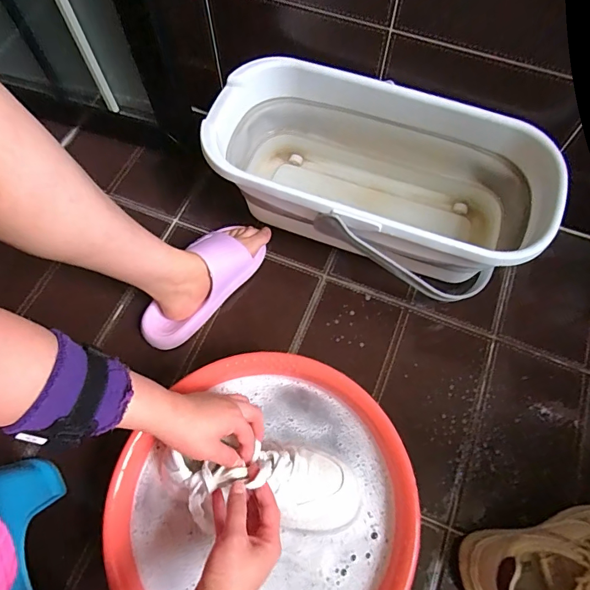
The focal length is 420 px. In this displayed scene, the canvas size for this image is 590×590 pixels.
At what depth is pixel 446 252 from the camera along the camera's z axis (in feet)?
1.86

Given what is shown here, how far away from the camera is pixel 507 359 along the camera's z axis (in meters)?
0.69

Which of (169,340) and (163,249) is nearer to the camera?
(163,249)

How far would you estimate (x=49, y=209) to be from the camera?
436mm

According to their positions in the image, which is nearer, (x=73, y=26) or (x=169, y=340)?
(x=169, y=340)

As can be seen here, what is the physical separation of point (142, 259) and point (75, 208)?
0.12 meters

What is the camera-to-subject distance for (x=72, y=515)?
65.9 centimetres

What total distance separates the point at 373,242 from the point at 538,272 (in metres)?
0.41

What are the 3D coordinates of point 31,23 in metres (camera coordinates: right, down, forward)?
(-0.586, -0.604, 0.930)

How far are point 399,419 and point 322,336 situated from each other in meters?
0.18

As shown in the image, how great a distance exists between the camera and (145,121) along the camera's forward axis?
88.0 centimetres

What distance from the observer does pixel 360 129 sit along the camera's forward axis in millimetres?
737

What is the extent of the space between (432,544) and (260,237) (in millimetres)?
533

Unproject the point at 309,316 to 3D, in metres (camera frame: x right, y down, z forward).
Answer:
(0.024, 0.037, 0.717)

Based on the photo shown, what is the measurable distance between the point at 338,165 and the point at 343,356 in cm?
36.0

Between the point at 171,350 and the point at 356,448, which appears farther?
the point at 171,350

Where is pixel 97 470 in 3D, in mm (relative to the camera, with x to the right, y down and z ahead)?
(-327, 290, 693)

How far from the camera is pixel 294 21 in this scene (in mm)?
711

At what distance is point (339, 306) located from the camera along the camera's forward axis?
0.72 metres

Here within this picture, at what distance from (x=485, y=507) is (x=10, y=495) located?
633mm

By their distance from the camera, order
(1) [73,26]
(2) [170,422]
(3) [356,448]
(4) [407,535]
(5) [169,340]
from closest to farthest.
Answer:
1. (2) [170,422]
2. (4) [407,535]
3. (3) [356,448]
4. (5) [169,340]
5. (1) [73,26]

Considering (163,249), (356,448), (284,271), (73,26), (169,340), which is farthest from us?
(73,26)

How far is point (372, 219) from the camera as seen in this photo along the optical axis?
0.56 meters
